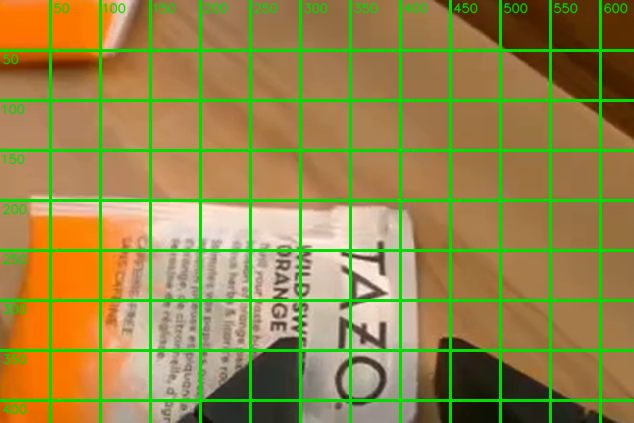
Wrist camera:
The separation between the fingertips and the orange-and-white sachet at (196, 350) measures 36 mm.
